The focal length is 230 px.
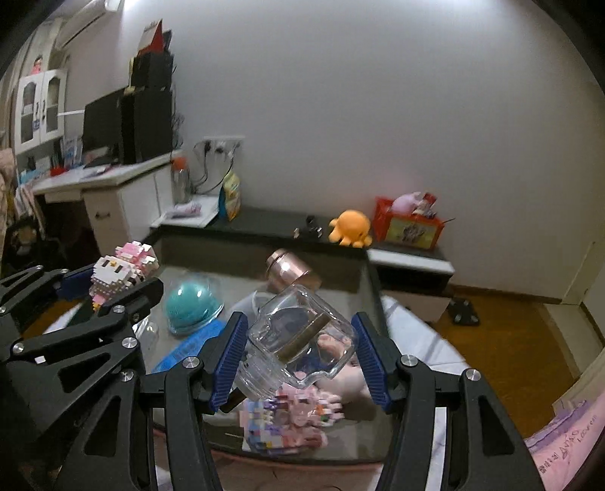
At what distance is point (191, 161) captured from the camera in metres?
1.134

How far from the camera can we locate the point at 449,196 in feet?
3.585

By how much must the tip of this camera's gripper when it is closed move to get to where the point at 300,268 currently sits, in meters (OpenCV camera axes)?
(0.002, -0.027, 0.115)

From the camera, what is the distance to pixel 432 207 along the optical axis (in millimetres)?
1142

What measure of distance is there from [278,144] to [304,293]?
111.6 centimetres

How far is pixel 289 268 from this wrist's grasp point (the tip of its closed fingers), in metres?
0.120

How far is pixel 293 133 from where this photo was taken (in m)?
1.029

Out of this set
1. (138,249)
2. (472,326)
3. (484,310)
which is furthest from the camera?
(484,310)

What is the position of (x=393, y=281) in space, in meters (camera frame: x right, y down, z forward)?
(0.431, 0.104, 0.985)

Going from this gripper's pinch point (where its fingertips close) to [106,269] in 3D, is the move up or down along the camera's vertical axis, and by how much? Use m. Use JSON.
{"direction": "up", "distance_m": 0.029}

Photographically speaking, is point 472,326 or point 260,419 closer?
point 260,419

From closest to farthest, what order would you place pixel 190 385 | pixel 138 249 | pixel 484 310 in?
pixel 190 385 < pixel 138 249 < pixel 484 310

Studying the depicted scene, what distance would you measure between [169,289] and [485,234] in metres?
1.681

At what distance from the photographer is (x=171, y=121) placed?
3.090 ft

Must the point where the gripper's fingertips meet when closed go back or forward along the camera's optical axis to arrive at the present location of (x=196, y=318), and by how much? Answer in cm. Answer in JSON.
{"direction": "forward", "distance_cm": 7.4}

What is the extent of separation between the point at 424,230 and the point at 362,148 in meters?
0.503

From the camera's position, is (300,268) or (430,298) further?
(430,298)

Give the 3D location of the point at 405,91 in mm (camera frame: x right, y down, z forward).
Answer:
(528, -818, 834)

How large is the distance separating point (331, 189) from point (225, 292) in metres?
1.020

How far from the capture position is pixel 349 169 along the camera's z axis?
109.9 cm

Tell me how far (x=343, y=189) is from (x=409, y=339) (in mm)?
1041

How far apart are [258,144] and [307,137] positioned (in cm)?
24.7

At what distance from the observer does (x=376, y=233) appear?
3.663ft

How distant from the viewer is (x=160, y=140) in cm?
92.3

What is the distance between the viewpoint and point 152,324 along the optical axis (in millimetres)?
197

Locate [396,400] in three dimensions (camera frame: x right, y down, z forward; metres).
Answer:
(0.031, 0.045, 0.059)

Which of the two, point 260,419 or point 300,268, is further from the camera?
point 300,268
